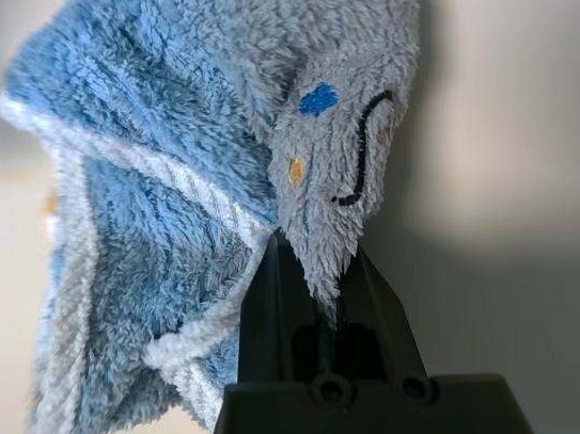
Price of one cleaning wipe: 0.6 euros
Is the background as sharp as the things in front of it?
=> No, the pale background looks soft and blurry.
Let me check the distance from point (89, 300) to the rag at (182, 154). Tell me briefly.
=> Best guess: 0.047 m.
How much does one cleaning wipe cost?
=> 0.6 euros
Please compute the straight-line distance between point (370, 62) and point (392, 165). Tell me briefly.
=> Around 0.049 m, point to point.
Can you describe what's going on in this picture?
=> A black gripper reaches in from the bottom of the view, with its two fingers around the end of a fluffy blue and grey cloth. The cloth has whitish edging and a stitched face-like design on its grey part. Behind it is a plain, pale surface.
Can you tell if point (77, 238) is closer to the camera than point (24, 271)?
=> yes
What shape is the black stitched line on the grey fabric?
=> It is a curved line, like a smile turned on its side.
Which of the rag at (182, 154) and point (392, 165) is the camera farther from? Answer in a sentence.
=> Point (392, 165) is further.
